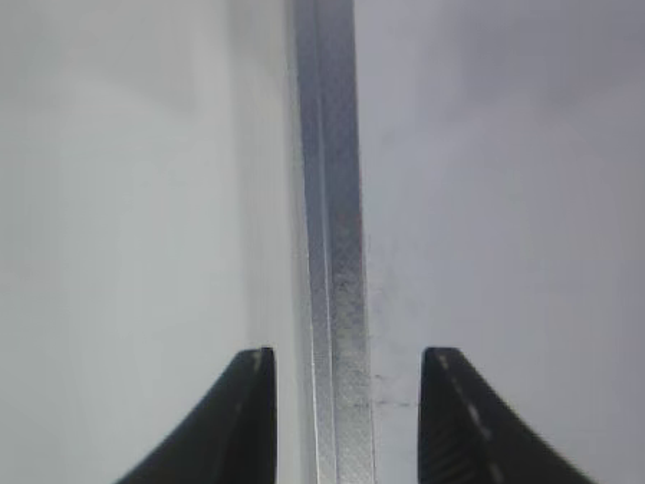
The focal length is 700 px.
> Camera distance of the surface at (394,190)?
20.0 centimeters.
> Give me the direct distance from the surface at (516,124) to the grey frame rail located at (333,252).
6.5 centimeters.
